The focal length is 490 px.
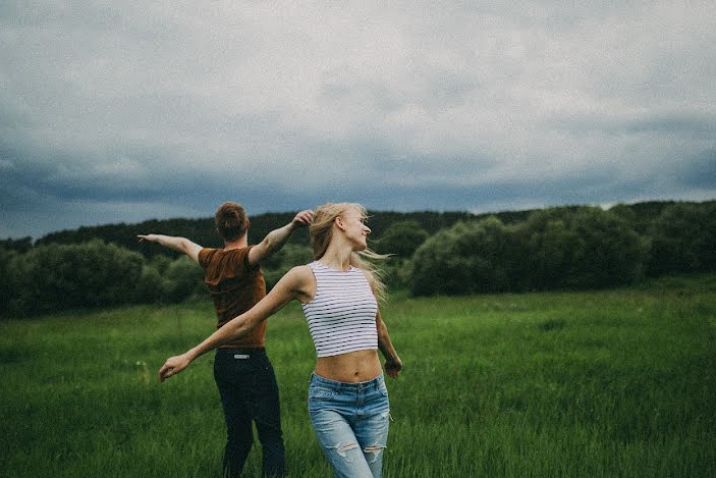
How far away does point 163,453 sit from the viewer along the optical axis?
528 centimetres

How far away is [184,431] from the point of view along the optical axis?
6.38 meters

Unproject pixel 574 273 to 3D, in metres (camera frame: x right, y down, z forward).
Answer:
(28.29, 4.52, 64.22)

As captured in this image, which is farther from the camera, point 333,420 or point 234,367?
point 234,367

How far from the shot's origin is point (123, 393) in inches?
341

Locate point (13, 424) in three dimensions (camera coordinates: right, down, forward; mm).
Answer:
(-4874, 2623, 6913)

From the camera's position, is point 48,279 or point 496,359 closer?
point 496,359

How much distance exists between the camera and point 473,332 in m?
14.2

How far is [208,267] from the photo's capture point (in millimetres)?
4394

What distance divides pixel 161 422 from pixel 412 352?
6454 millimetres

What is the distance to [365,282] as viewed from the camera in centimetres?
327

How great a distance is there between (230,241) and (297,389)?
5.11 meters

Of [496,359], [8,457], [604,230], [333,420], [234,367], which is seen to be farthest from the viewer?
[604,230]

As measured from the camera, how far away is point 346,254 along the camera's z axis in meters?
3.29

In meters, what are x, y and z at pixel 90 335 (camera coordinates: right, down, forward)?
(-9.43, 3.41, 17.14)

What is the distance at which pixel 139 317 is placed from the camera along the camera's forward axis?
28616 mm

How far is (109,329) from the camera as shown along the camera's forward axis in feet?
66.3

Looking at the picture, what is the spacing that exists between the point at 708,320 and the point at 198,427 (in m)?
13.7

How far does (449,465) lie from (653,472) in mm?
1748

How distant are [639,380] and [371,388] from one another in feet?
22.8

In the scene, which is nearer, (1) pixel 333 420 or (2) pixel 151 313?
(1) pixel 333 420

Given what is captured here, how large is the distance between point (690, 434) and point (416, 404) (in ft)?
11.1

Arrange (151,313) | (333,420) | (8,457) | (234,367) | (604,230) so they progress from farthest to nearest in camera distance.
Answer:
1. (604,230)
2. (151,313)
3. (8,457)
4. (234,367)
5. (333,420)
